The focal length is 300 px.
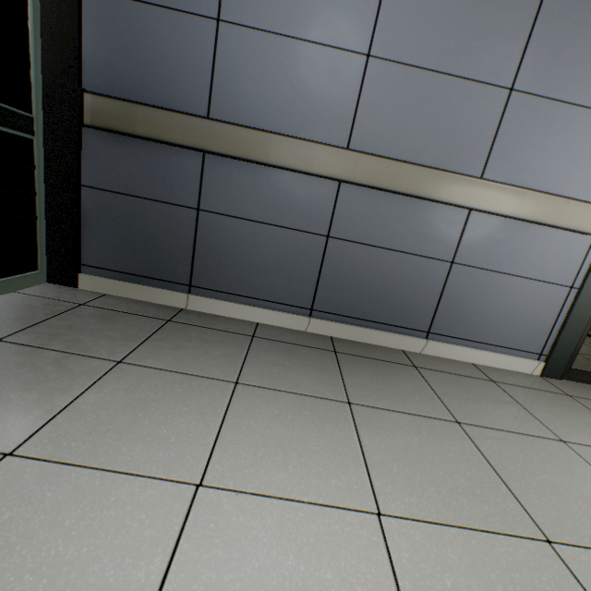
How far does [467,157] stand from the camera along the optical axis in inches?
67.9

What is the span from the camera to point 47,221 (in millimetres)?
1812

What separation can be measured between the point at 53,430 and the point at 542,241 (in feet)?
8.44

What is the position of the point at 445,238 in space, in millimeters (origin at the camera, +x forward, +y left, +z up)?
(1850, -939, 355)

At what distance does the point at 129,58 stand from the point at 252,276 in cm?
135

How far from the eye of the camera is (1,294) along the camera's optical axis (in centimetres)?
162

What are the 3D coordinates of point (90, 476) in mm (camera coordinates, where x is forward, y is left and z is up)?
(759, 526, -466)

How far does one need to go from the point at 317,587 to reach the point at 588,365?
3.14m

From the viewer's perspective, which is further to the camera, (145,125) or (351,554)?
(145,125)

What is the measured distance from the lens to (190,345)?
150cm

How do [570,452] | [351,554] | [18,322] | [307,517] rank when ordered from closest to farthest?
[351,554] → [307,517] → [570,452] → [18,322]

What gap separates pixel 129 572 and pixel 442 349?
77.8 inches

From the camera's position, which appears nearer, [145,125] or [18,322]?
[18,322]

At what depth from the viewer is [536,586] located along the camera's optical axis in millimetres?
719

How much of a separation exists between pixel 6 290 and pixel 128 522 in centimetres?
165

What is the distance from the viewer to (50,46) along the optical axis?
1570mm

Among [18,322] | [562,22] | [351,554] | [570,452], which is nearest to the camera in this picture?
[351,554]

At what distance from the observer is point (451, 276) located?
1914 mm

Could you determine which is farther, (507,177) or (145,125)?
(507,177)

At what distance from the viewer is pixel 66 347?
50.2 inches

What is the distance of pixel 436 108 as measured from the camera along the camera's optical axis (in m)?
1.66

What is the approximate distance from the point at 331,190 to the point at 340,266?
47 cm

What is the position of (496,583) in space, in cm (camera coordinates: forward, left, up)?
(71, -48, -69)
